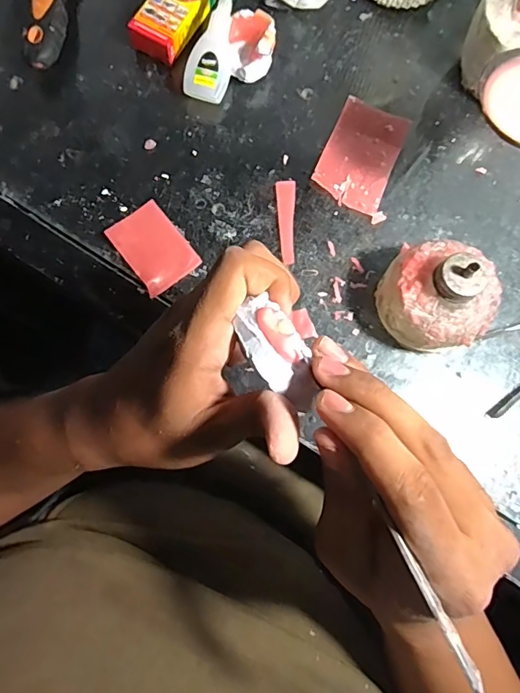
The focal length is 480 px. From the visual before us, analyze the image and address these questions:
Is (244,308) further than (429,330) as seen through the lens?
No

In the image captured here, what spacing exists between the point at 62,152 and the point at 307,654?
402 millimetres

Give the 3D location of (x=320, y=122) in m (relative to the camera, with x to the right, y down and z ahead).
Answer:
(0.050, -0.186, 0.393)

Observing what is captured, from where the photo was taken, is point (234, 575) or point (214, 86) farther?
point (214, 86)

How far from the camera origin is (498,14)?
1.117 feet

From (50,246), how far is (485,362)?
1.116 feet

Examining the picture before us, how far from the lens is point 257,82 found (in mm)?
398

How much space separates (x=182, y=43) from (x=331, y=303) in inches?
9.93

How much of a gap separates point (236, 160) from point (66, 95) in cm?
15.4

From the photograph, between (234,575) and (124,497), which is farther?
(124,497)

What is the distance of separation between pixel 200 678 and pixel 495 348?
0.947 feet

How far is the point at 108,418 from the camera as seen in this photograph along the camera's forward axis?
24.8cm

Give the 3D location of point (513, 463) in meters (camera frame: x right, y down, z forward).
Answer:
(0.178, 0.082, 0.349)

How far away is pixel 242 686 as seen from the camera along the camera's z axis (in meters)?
0.27

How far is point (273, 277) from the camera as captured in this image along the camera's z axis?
0.750 feet

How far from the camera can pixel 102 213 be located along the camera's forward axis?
0.37 meters

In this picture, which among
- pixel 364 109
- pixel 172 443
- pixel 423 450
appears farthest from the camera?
pixel 364 109

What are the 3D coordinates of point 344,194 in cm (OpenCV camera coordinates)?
(6.6, -12.1, 38.0)

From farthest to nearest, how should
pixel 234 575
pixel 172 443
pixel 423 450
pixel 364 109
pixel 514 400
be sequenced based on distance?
pixel 364 109 → pixel 514 400 → pixel 234 575 → pixel 172 443 → pixel 423 450

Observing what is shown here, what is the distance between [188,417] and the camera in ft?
0.76

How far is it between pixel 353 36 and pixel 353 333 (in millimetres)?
263

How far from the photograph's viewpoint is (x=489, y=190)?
1.271 feet

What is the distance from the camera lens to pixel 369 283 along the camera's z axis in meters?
0.37
